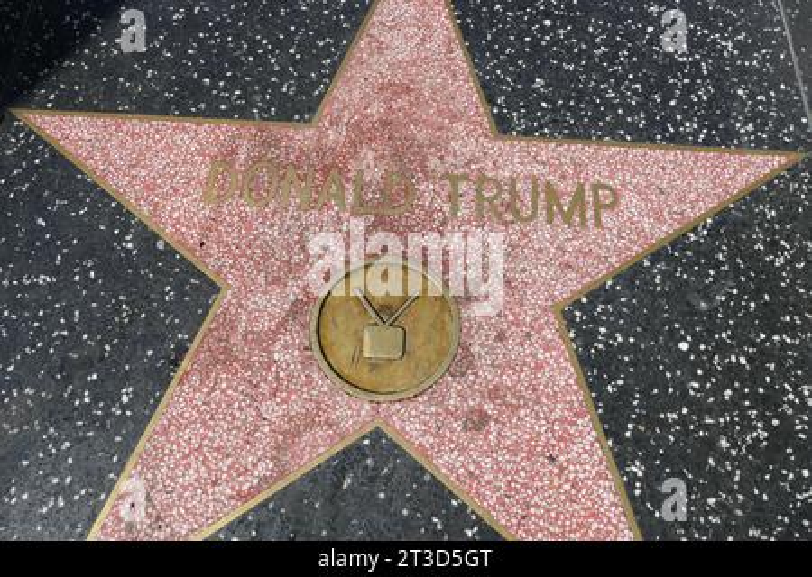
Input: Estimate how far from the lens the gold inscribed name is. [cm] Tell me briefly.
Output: Looks like 100.3 centimeters.
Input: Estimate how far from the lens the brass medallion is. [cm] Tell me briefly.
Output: Looks like 93.9 centimeters.
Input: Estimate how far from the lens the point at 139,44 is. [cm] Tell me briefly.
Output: Looks like 107.2 centimeters.
